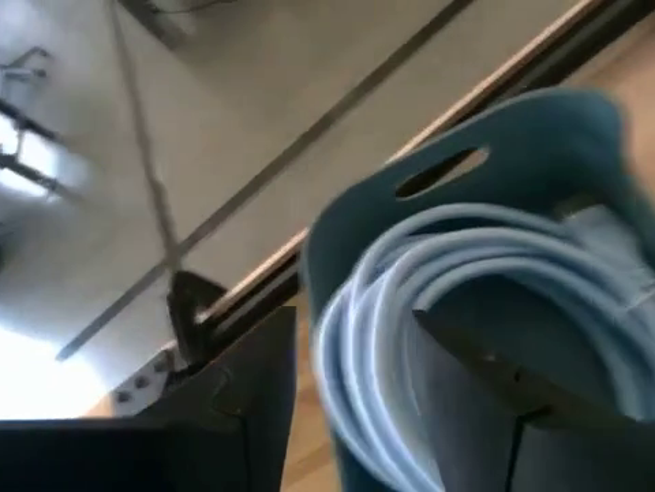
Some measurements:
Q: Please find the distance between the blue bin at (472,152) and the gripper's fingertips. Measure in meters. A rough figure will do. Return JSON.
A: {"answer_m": 0.15}
